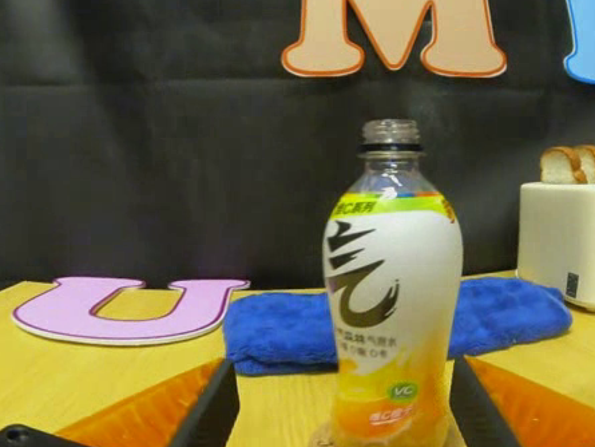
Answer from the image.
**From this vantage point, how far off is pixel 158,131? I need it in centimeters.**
Pixel 158,131 sits about 58.1 centimeters away.

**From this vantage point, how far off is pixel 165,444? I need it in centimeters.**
Pixel 165,444 sits about 9.1 centimeters away.

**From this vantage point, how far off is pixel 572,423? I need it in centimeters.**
Pixel 572,423 sits about 8.4 centimeters away.

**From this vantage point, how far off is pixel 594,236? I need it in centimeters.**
Pixel 594,236 sits about 36.0 centimeters away.

